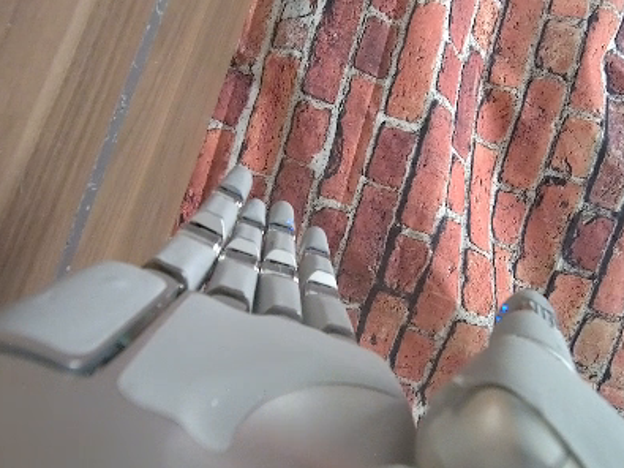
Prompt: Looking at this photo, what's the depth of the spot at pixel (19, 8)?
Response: approximately 162 mm

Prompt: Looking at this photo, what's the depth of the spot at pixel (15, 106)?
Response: approximately 176 mm

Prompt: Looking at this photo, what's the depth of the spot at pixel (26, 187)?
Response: approximately 200 mm

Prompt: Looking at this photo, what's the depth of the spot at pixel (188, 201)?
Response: approximately 562 mm

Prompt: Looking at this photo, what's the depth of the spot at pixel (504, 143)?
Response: approximately 637 mm

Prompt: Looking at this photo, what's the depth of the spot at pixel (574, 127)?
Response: approximately 599 mm

